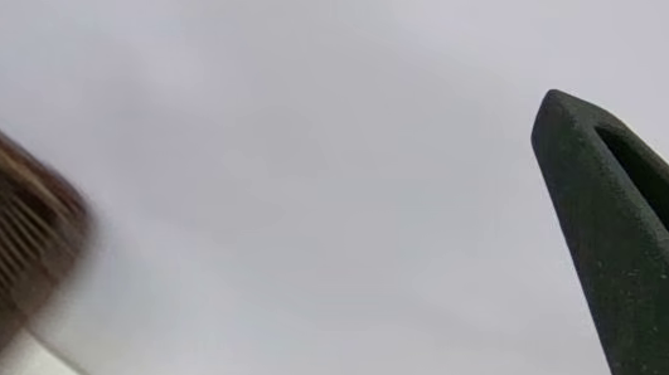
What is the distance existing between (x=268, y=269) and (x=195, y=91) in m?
0.075

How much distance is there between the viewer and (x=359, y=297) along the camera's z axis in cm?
30.3

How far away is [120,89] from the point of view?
294 millimetres

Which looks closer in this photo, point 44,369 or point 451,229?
point 451,229

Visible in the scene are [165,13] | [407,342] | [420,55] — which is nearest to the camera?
[420,55]

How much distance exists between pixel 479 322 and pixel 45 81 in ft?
0.595

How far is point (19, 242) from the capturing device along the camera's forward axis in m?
0.333

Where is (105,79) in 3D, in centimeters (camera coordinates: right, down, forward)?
(-8.5, -4.0, 29.4)

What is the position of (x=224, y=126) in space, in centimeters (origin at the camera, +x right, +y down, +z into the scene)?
(-3.9, -2.1, 28.5)

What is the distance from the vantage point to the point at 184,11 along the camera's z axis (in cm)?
26.7

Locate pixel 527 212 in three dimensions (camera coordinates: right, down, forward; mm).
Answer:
(56, 7, 262)

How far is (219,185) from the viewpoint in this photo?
0.984 feet

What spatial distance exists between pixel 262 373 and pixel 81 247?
0.094m

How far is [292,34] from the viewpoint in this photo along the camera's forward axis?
25.8 centimetres

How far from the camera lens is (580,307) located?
0.893 ft

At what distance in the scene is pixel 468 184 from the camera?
264 millimetres

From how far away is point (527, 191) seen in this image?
0.259 meters

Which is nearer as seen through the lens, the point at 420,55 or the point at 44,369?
the point at 420,55

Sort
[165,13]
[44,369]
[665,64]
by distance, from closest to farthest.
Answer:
1. [665,64]
2. [165,13]
3. [44,369]

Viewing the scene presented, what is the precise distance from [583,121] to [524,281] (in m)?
0.160

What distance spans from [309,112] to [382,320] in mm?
83

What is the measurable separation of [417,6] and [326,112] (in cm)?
4.7
